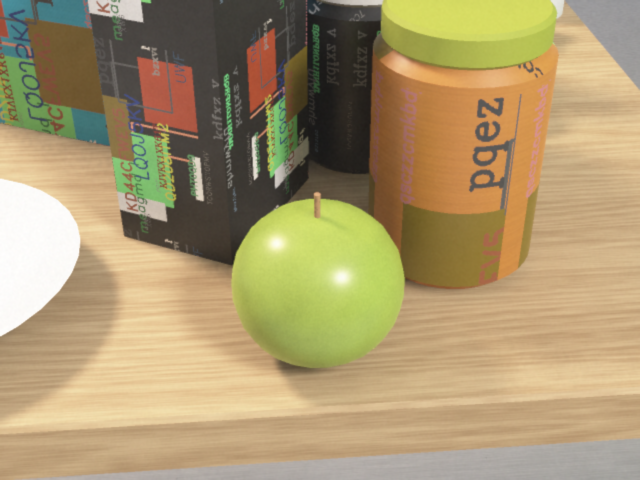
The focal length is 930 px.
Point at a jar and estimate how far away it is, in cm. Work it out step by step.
Position in the image: (460, 133)
Edges: (370, 140), (544, 145)
Apparent size = √((544 − 370)² + (145 − 140)²) = 174 px
Real size ≈ 7.5 cm
Distance from the camera = focal length × real size ÷ apparent size = 930 × 7.5 ÷ 174 = 40.1 cm
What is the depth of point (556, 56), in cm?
38.3
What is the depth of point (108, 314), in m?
0.411
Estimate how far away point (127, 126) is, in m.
0.420
